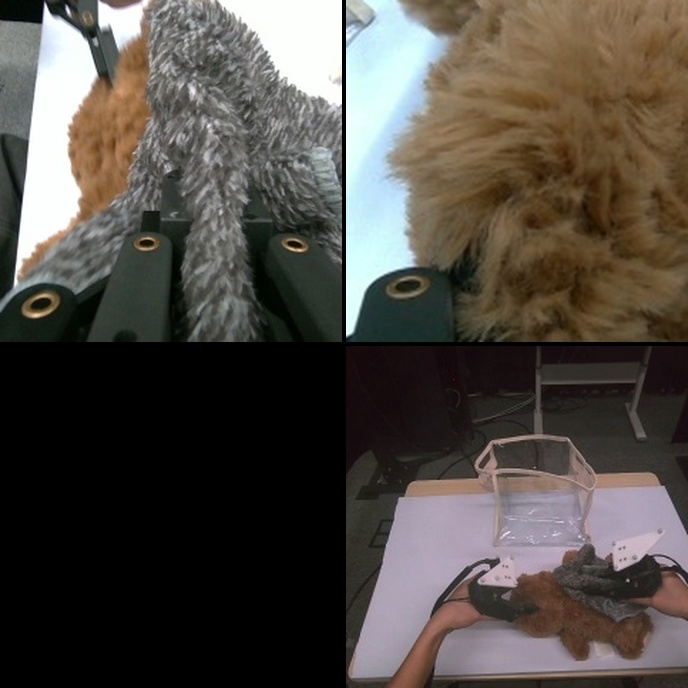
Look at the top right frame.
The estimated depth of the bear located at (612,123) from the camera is 8cm.
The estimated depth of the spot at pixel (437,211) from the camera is 8cm.
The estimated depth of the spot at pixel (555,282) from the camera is 8cm.
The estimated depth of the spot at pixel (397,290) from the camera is 8cm.
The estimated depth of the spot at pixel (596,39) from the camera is 9cm.
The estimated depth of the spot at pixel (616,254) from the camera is 8cm.
